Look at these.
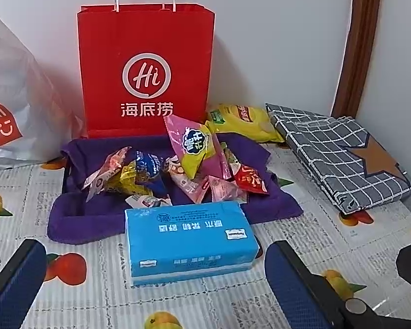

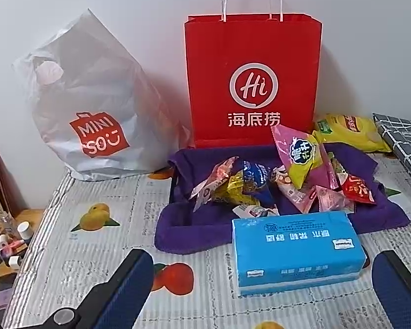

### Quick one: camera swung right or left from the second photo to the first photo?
right

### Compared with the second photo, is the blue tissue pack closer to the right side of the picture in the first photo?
no

